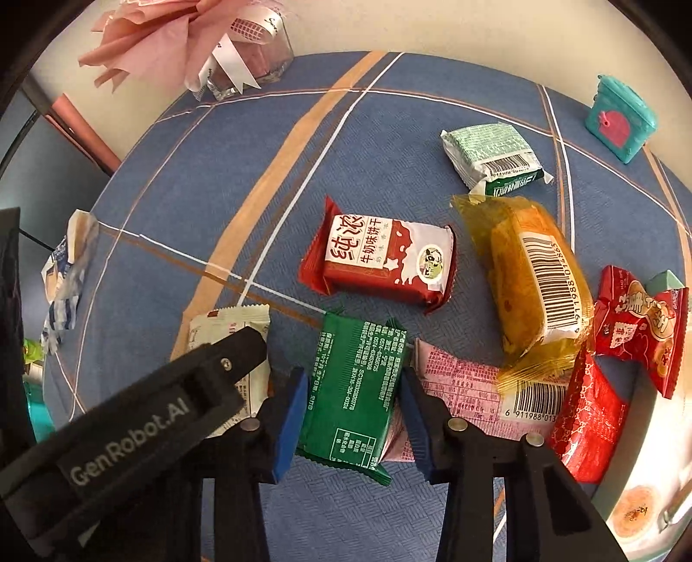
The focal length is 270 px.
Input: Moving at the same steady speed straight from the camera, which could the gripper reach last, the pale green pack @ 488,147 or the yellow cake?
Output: The pale green pack.
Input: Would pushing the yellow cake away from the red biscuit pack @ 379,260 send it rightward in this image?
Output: Yes.
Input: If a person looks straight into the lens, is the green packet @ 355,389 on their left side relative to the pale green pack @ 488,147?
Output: No.
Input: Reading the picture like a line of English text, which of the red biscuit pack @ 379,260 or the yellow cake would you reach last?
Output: The yellow cake.
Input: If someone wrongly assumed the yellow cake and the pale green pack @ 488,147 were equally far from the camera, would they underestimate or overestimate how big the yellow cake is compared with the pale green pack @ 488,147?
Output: Overestimate.
